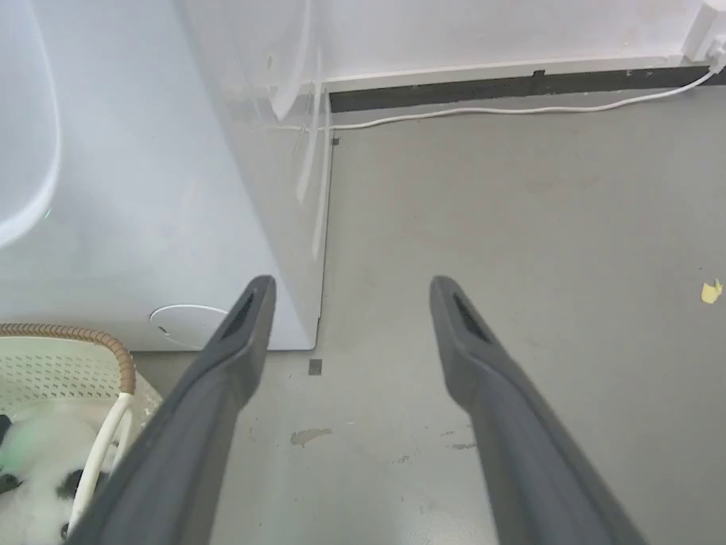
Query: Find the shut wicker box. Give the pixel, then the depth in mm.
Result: I can't spot any shut wicker box.
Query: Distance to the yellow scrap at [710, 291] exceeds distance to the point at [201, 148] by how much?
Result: 286 mm farther.
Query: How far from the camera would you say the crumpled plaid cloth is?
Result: The camera can't see the crumpled plaid cloth from here.
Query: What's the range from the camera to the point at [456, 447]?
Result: Maybe 428 mm.
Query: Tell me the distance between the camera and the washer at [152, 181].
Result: I'd say 243 mm.
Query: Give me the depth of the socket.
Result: Estimated at 629 mm.
